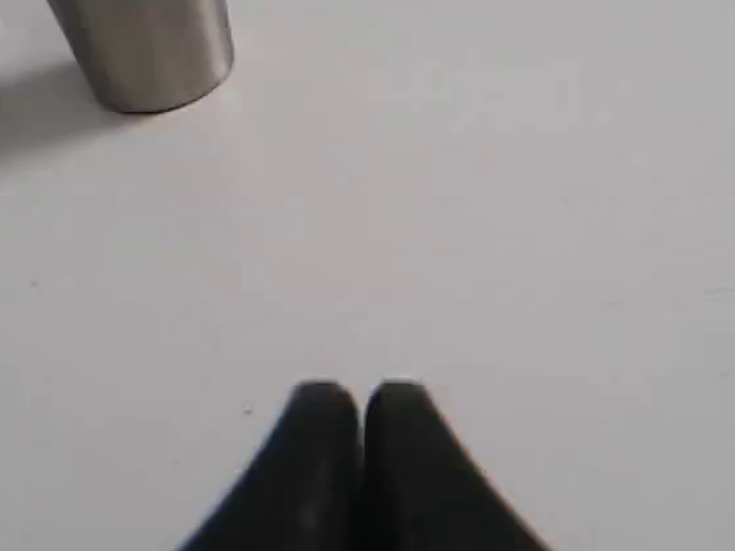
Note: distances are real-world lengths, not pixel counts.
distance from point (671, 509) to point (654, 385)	0.039 m
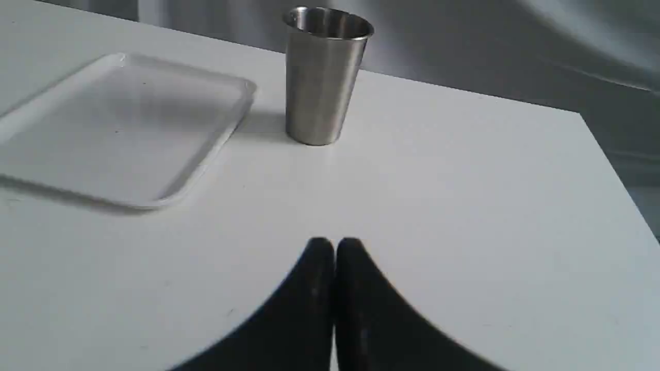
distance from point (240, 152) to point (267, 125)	0.064 m
